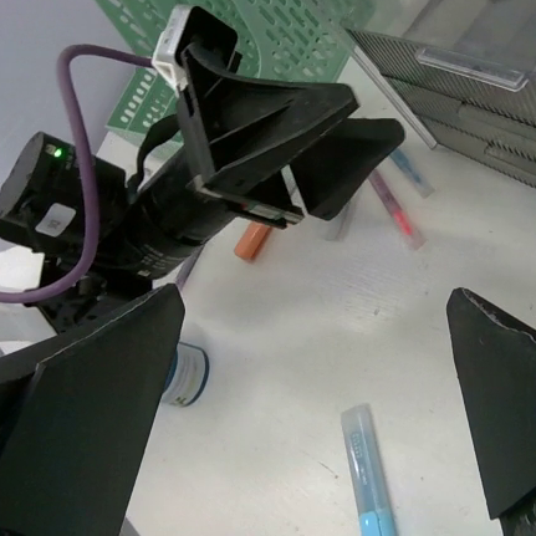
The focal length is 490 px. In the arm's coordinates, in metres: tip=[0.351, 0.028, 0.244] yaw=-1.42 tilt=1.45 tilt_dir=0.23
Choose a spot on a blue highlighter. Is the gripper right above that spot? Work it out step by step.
Blue highlighter: at (361, 423)
Where the gripper would land: (525, 422)
Error right in the image ~ -0.119 m
Error up in the image ~ 0.010 m
Image right, in the arm's axes = (cos(yaw), sin(yaw)) = (cos(-1.42), sin(-1.42)) = (0.150, -0.989)
Image up, in the arm's axes = (-sin(yaw), cos(yaw)) = (0.989, 0.150)
Move = error right * image right + error up * image up = -0.119 * (0.150, -0.989) + 0.010 * (0.989, 0.150) = (-0.008, 0.119) m
New position = tip + move = (0.351, 0.028) + (-0.008, 0.119) = (0.343, 0.147) m
Length of the move = sqrt((-0.008)**2 + 0.119**2) = 0.119 m
Lined up (within 0.02 m)? 0.119 >= 0.02, so no
